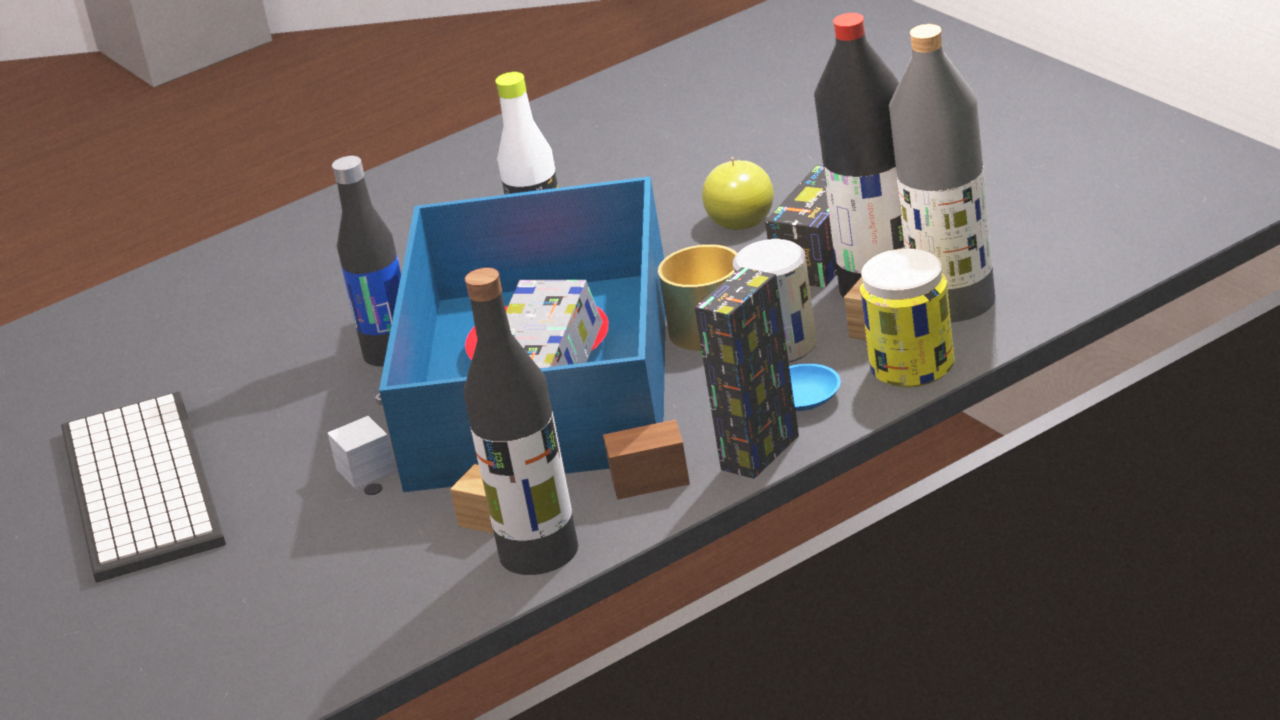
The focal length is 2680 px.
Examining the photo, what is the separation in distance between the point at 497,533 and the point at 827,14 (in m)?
1.212

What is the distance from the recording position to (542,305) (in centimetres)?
274.9

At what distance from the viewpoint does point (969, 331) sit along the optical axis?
2.757 m

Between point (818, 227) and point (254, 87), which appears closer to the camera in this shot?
point (818, 227)

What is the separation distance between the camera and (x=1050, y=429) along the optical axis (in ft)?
7.773

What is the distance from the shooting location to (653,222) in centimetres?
286.2

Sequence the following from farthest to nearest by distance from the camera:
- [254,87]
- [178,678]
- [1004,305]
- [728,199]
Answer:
1. [254,87]
2. [728,199]
3. [1004,305]
4. [178,678]

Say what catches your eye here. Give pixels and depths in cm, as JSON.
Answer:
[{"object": "bottle", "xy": [366, 261], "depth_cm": 280.8}, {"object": "keyboard", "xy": [140, 487], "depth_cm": 271.3}]

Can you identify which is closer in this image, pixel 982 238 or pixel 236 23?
pixel 982 238

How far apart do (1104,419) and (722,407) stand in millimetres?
371

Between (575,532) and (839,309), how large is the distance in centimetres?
46.5

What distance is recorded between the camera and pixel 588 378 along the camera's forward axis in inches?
101.77

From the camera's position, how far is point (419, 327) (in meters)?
2.826

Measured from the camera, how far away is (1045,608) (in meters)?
2.454

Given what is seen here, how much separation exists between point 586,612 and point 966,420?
0.635 metres

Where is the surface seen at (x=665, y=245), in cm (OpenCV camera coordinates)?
(2.9, -12.9, 301.1)

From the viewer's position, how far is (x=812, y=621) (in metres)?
2.287

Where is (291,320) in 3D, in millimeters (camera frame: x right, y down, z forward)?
(-389, -44, 2993)
